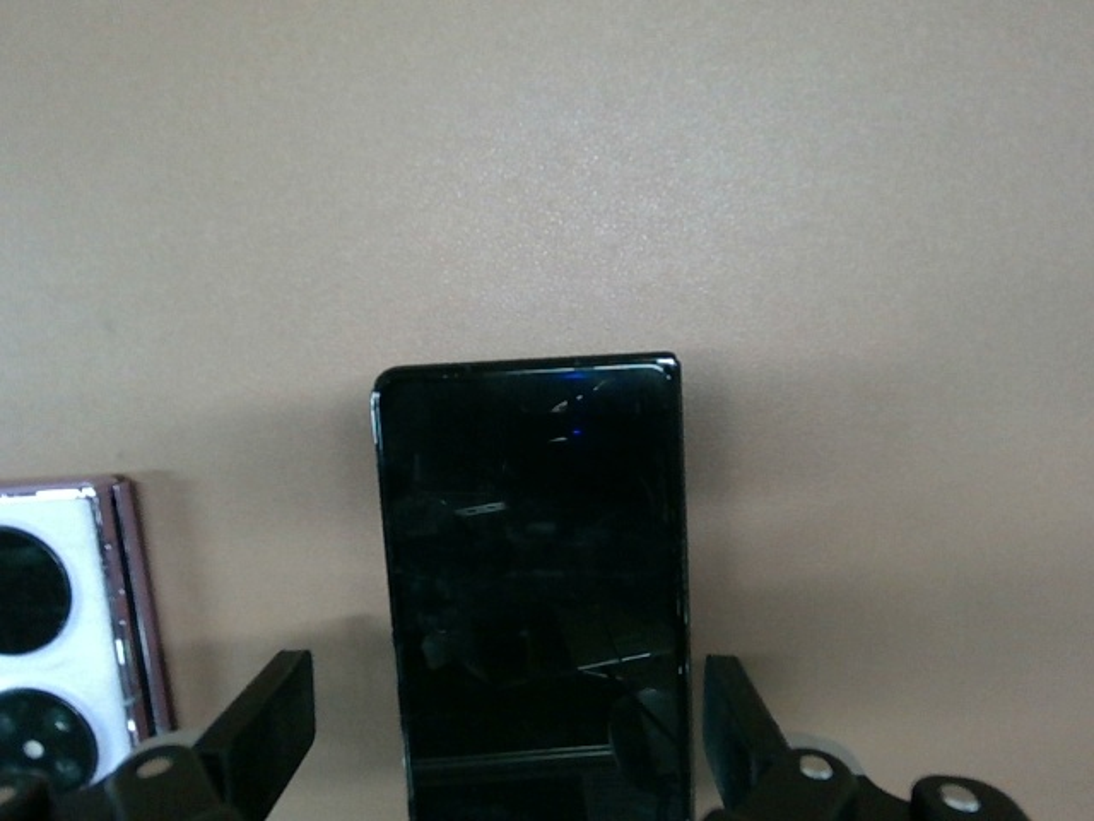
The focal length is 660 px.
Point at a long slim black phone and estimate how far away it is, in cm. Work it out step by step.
Location: (532, 512)
Edge pixels: (390, 600), (687, 585)
Size in the image = sqrt((687 - 390)^2 + (600 - 585)^2) = 297 px
True size: about 7.0 cm
Depth = focal length * true size / size in the image = 660 * 7.0 / 297 = 15.6 cm
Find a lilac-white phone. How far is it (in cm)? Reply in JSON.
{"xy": [60, 616], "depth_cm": 15.6}
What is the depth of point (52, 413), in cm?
16.6
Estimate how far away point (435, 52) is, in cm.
15.0
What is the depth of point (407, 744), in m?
0.161
